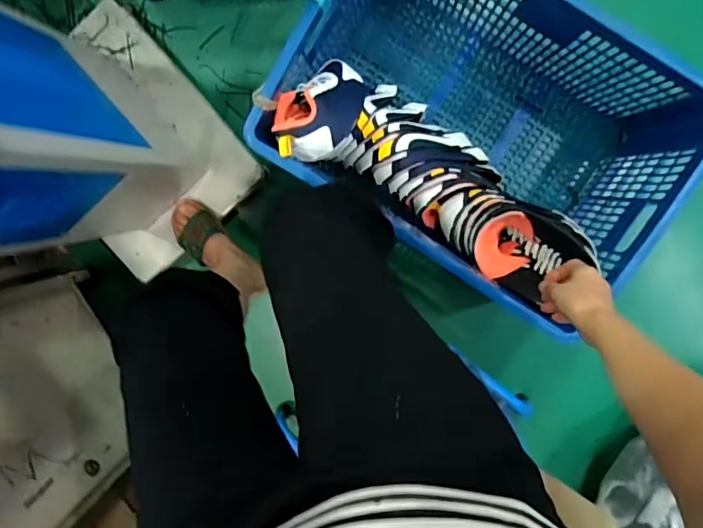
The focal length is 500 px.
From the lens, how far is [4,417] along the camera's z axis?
0.699m

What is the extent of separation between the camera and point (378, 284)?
1.598 feet

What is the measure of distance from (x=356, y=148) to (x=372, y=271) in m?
0.414

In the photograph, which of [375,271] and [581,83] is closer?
[375,271]

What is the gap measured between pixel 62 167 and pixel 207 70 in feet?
1.687

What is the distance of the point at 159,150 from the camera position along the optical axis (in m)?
0.976

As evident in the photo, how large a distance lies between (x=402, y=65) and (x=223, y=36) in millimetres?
368

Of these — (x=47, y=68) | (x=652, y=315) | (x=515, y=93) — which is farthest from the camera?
(x=652, y=315)

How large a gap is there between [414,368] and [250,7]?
33.69 inches

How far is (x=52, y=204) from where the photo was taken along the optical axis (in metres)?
0.620

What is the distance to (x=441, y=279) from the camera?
1.002m

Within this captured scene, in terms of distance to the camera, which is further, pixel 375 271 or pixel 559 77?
pixel 559 77

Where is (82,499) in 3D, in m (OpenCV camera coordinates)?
(-0.400, 0.351, 0.738)

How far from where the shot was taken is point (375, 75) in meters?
0.983

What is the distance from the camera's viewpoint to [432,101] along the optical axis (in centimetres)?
97.3

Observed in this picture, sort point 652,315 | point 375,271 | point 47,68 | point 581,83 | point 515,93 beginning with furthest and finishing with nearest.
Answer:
point 652,315 > point 515,93 > point 581,83 > point 47,68 > point 375,271

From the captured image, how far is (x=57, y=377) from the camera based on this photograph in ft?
2.740

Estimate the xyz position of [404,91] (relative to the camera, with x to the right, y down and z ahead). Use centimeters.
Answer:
(10.5, -34.1, 97.9)

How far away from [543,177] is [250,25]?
2.172 ft

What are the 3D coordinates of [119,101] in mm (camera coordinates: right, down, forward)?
(-453, -318, 968)

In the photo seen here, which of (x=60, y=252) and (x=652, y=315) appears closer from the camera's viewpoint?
(x=60, y=252)

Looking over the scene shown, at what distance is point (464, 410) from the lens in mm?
464

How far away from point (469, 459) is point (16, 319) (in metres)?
0.772
